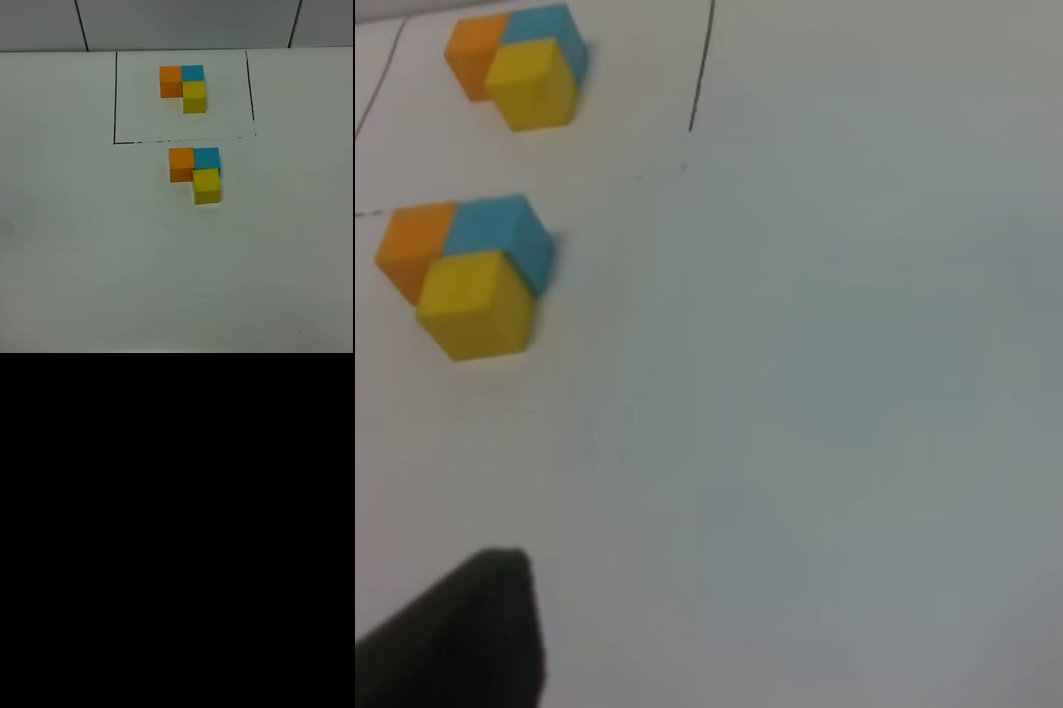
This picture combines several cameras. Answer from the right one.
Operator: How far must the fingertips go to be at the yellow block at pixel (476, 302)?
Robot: 14.4 inches
